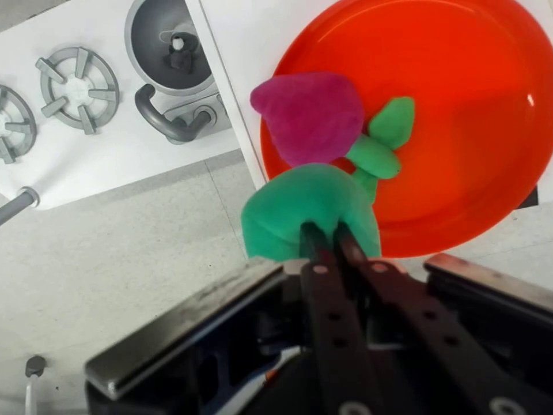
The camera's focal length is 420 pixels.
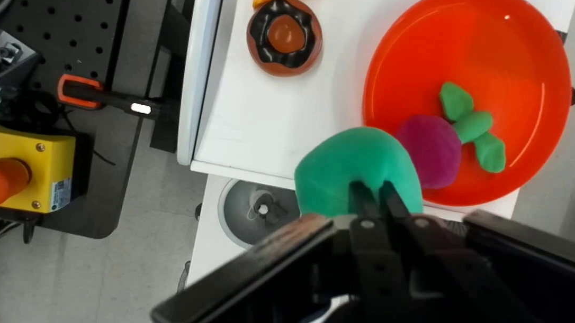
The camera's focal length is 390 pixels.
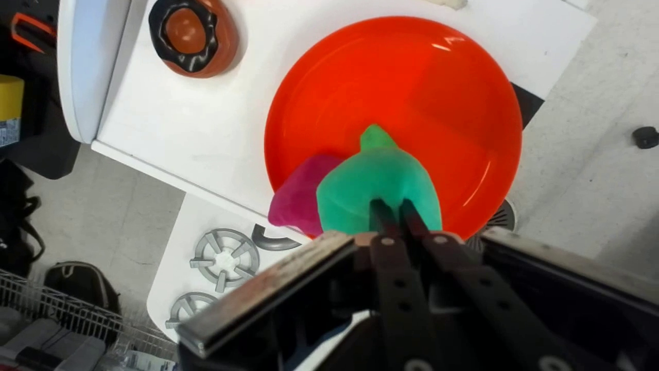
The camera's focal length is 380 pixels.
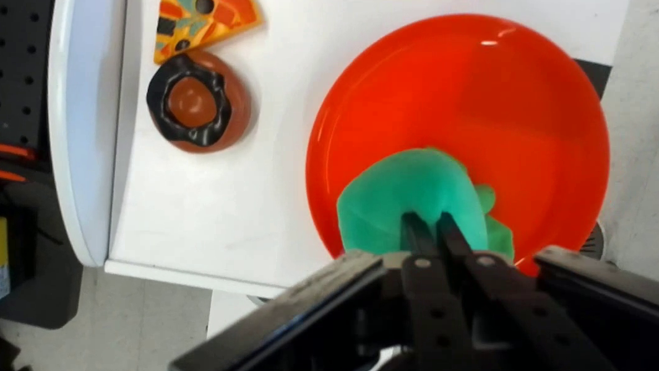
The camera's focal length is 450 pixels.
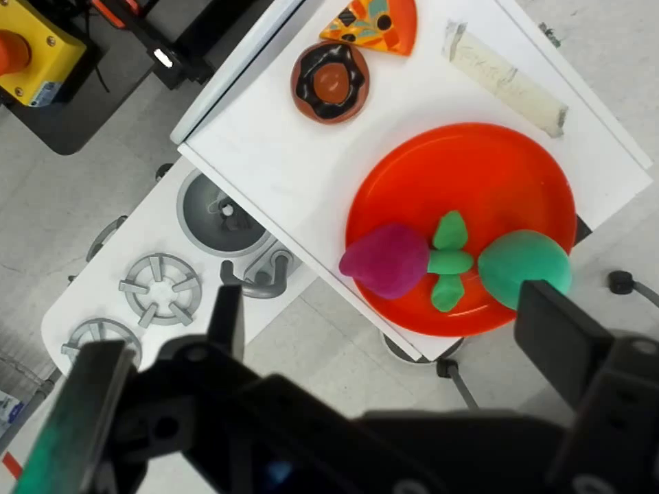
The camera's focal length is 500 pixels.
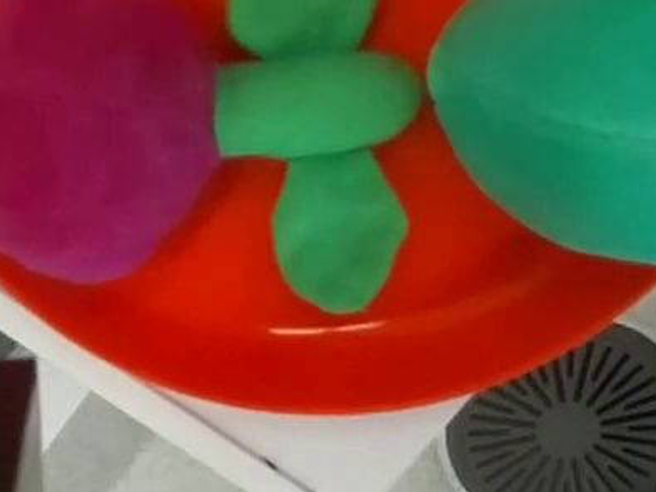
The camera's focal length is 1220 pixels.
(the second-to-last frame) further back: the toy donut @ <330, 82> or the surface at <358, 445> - the toy donut @ <330, 82>
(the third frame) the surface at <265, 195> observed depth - 0.31 m
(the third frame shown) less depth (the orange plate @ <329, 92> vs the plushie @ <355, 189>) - the plushie
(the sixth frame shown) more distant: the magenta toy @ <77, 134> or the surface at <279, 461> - the surface at <279, 461>
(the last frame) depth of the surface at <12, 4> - 0.23 m
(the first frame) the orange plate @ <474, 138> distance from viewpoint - 0.29 m
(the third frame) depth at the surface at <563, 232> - 1.19 m
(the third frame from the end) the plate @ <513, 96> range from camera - 0.28 m
